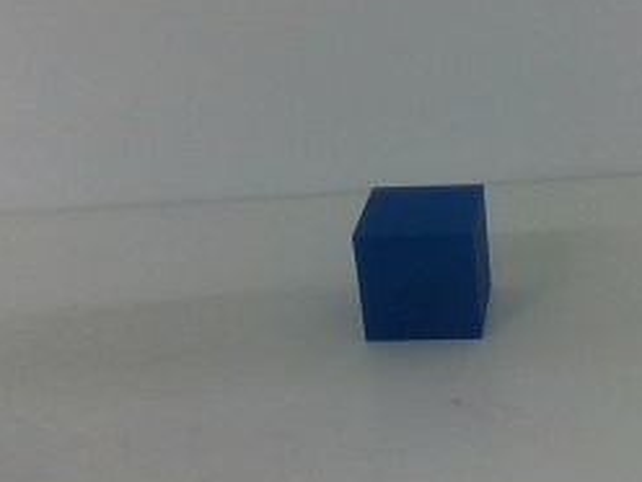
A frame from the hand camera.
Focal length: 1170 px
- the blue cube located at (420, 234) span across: 2 inches
